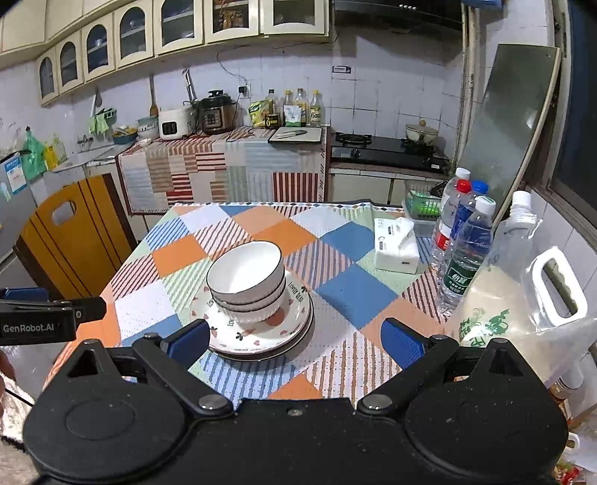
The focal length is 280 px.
Query: Which is nearer to us in this shot, the tissue box at pixel (397,246) or the large plastic jug at pixel (522,299)? Reply in plain English.
Result: Checking the tissue box at pixel (397,246) against the large plastic jug at pixel (522,299), the one with less depth is the large plastic jug.
Query: Estimate depth: point (470,329). Reply in plain English.
Result: The distance between the camera and point (470,329) comes out to 300 millimeters.
Query: How far apart are the large plastic jug at pixel (522,299) and point (113,97) in real space, point to point? Reply in plain English.
Result: Taking depth into account, the large plastic jug at pixel (522,299) and point (113,97) are 2594 millimeters apart.
Query: i need the depth for point (180,117)
Reply in plain English.
Result: The distance between the lens and point (180,117) is 1512 millimeters.
Query: how far away is point (118,440) from the tissue box at pixel (397,246)
Reply in plain English.
Result: The estimated distance from point (118,440) to the tissue box at pixel (397,246) is 569 millimeters.
Query: Which is further into the scene, point (118,440) or point (113,97)? Reply in plain English.
Result: In this photo, of point (118,440) and point (113,97), the more distant one is point (113,97).
